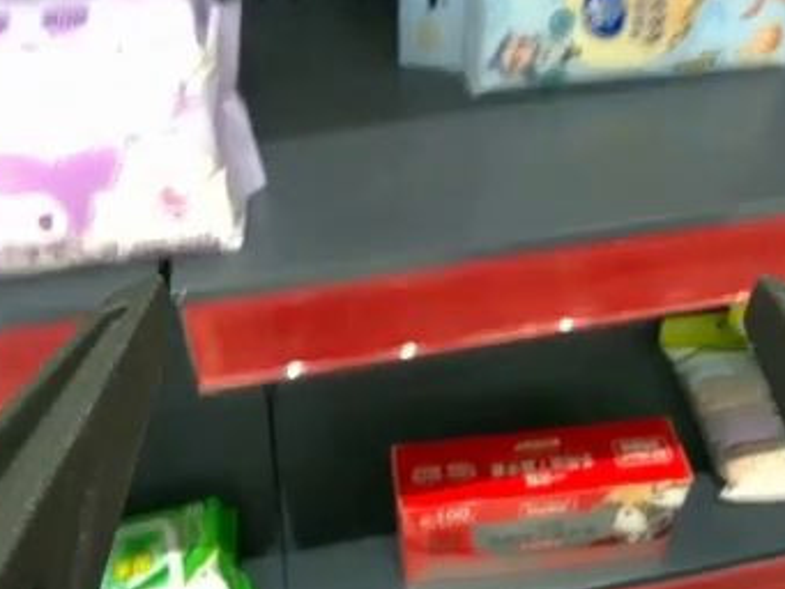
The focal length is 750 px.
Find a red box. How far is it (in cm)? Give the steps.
Position in the image: (558, 495)
Edges: (399, 515), (690, 483)
Span in pixels = √((690 - 399)² + (515 - 483)²) = 293 px
Actual span ≈ 23.5 cm
Depth = focal length × actual span / span in pixels = 750 × 23.5 / 293 = 60.2 cm
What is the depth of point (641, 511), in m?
0.623
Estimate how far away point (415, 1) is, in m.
0.464
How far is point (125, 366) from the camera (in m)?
0.111
